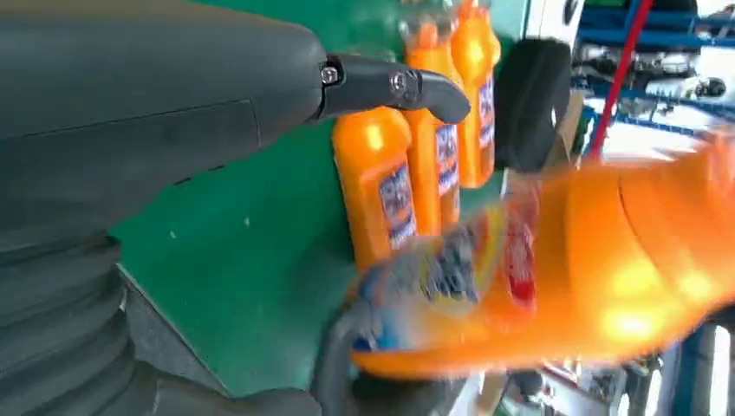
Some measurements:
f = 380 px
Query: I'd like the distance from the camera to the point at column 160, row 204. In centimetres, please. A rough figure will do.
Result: around 25 cm
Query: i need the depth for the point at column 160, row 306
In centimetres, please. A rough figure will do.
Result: around 27 cm
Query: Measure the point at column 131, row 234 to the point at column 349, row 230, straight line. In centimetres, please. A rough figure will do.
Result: around 24 cm
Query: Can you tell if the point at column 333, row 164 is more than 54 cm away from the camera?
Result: no
